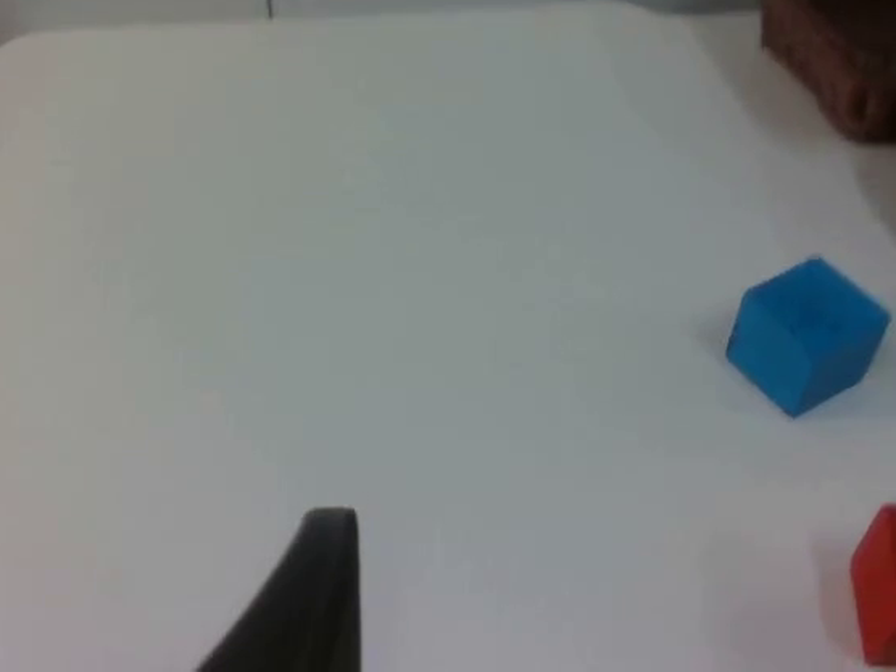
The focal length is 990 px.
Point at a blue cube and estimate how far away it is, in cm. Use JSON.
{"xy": [808, 336], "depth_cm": 47.6}
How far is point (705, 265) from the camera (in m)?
0.58
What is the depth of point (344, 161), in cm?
66.3
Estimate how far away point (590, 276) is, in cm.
57.9
